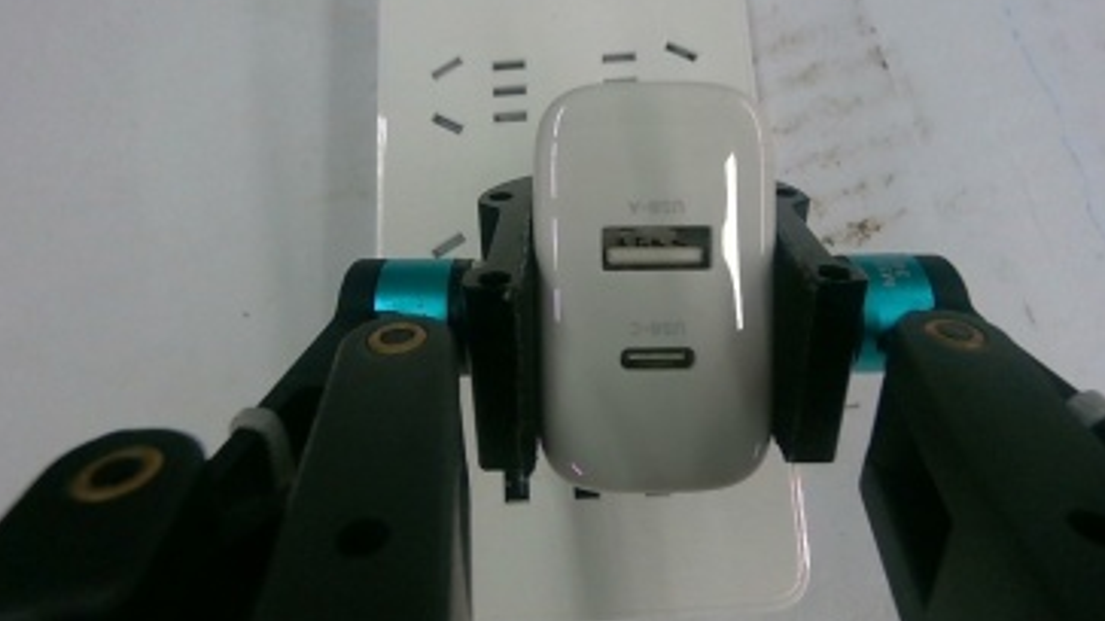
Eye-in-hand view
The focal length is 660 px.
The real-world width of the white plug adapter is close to 1.2 in.
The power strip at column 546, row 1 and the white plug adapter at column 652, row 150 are 3.2 in apart.
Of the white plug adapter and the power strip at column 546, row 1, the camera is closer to the white plug adapter.
